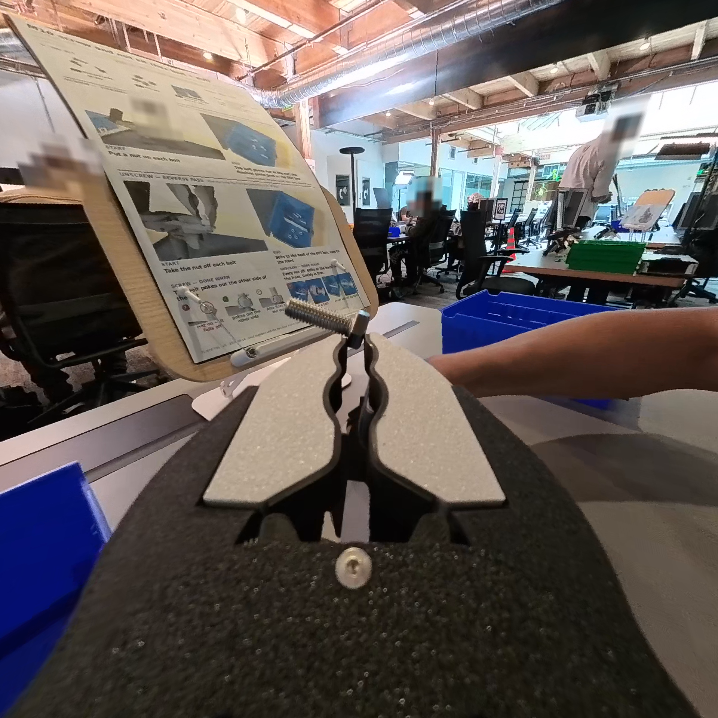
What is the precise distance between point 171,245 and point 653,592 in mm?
522

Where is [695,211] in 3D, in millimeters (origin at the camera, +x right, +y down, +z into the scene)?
(2489, -1087, 2226)

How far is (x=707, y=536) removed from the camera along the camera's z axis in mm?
270

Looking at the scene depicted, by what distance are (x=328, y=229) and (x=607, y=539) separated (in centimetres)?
49.6

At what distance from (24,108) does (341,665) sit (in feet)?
22.73

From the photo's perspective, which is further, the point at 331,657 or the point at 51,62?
the point at 51,62

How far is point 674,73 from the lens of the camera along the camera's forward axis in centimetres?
452.1

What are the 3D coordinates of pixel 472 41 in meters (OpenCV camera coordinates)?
(1.334, -3.722, 3.529)

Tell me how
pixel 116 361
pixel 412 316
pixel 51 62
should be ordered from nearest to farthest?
pixel 51 62
pixel 412 316
pixel 116 361

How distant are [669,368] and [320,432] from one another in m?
0.38

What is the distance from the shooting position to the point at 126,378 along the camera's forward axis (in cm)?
173.2

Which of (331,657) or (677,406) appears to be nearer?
(331,657)

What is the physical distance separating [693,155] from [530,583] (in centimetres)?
298.4

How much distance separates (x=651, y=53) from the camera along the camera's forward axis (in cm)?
461.5

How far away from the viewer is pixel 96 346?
1.46 m

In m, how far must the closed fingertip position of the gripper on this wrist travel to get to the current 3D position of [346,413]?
0.32

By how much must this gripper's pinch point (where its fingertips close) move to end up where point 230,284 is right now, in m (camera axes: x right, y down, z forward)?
(-0.145, -0.075, 0.201)

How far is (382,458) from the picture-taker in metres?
0.07

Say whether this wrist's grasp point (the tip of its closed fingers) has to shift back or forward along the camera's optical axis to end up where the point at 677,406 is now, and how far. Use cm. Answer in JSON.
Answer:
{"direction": "forward", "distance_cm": 30.1}

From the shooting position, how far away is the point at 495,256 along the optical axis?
81.58 inches

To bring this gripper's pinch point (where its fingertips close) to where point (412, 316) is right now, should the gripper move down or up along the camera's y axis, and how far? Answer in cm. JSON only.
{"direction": "up", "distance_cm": 11.3}

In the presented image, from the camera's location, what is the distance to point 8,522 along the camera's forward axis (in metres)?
0.20

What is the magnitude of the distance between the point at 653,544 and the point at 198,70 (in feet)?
21.07

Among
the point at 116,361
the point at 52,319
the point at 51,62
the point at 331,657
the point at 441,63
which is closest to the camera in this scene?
the point at 331,657

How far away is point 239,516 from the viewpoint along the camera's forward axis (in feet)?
0.20

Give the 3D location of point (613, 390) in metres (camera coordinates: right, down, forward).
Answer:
(0.263, 0.033, 0.312)

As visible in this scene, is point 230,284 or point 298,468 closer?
point 298,468
